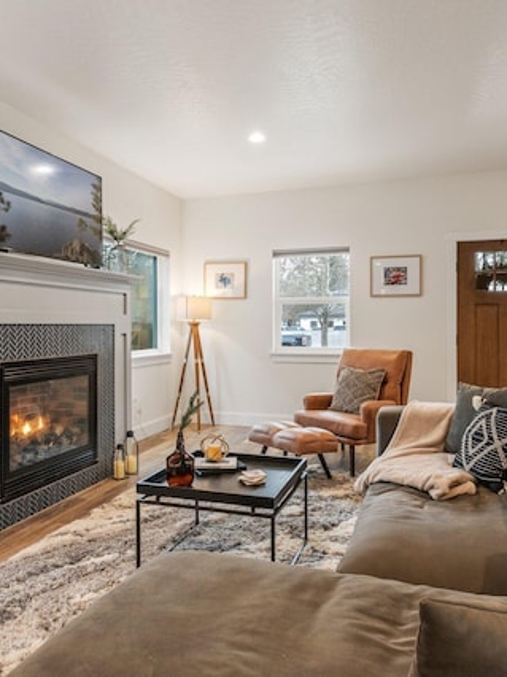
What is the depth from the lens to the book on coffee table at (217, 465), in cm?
260.0
